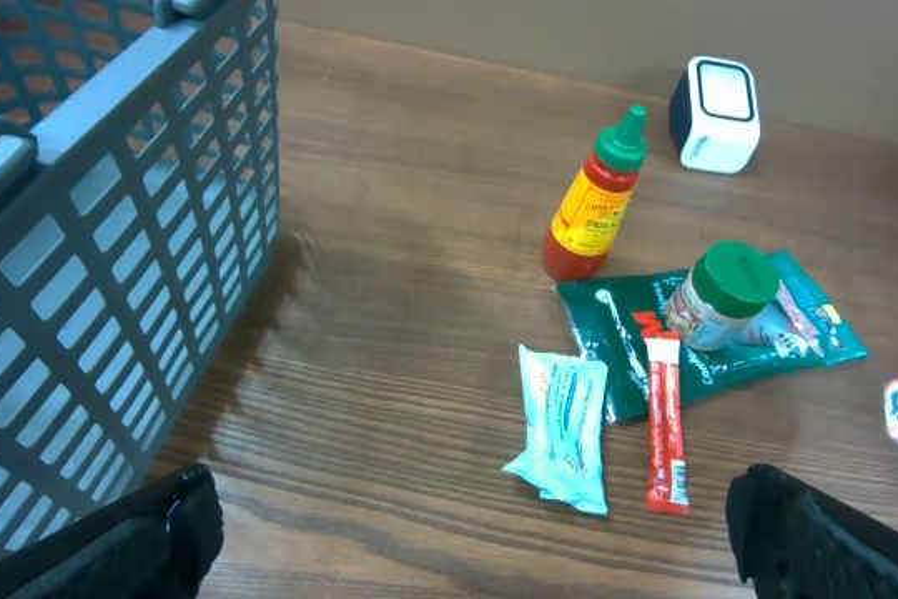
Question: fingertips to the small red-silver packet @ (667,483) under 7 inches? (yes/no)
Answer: No.

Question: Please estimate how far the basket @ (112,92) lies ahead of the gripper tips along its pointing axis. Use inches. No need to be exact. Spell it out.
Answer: Five inches.

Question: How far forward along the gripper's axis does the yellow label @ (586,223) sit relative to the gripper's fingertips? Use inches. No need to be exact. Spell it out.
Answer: Fifteen inches.

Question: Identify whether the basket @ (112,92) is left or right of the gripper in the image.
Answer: Left.

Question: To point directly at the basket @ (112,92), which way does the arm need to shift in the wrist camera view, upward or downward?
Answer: Up.

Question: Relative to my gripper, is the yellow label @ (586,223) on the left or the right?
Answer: Right.

